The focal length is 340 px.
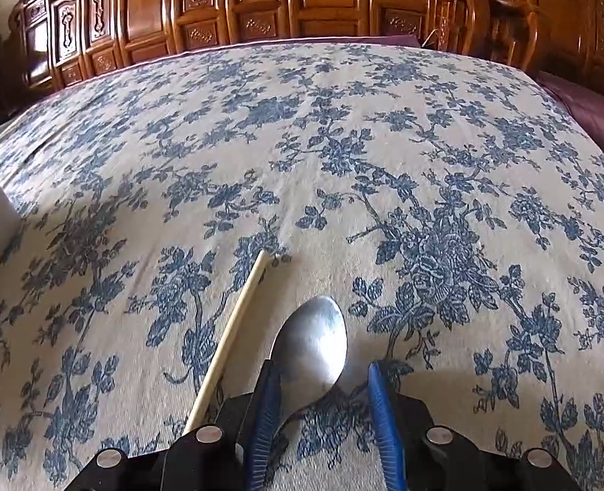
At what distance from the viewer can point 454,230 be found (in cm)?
17.5

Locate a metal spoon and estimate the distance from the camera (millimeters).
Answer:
(312, 334), 126 millimeters

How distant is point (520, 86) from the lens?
366 millimetres

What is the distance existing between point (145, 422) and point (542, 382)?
17.3 cm

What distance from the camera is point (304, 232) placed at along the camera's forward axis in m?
0.181

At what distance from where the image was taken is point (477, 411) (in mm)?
107

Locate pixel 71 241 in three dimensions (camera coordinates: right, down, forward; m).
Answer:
(-0.165, -0.008, 0.200)

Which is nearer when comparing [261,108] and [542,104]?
[261,108]

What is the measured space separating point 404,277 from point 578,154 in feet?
0.860

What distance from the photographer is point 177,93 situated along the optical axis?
369 millimetres

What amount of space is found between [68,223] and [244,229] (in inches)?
5.99

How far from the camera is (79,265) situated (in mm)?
182

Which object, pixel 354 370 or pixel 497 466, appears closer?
pixel 497 466

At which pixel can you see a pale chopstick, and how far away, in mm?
[227,346], 136 mm

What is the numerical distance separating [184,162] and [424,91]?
25.1 centimetres

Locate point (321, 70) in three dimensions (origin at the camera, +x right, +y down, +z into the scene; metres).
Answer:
(0.020, -0.212, 0.369)

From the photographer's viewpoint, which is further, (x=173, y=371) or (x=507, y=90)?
(x=507, y=90)

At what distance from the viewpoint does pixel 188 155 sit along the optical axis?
9.92 inches

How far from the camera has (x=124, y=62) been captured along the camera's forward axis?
1.118m
